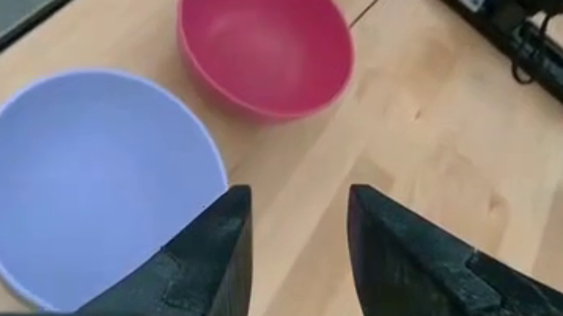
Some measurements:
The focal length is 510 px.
Question: From the viewpoint of this shot, is point x=313, y=167 under 120 centimeters away? Write 1 for yes and 0 for no.
Answer: 1

Question: Point x=261, y=315 — depth? Use cm.
Answer: 43.9 centimeters

Question: Now determine: point x=189, y=242 or point x=16, y=202, which is farther from the camera?
Answer: point x=16, y=202

Question: How far is point x=115, y=158 from me, looking through this camera? Use cm.
Answer: 33.6 centimeters

Question: Need the closer of point x=423, y=206 and point x=71, y=184 to the camera.
Answer: point x=71, y=184

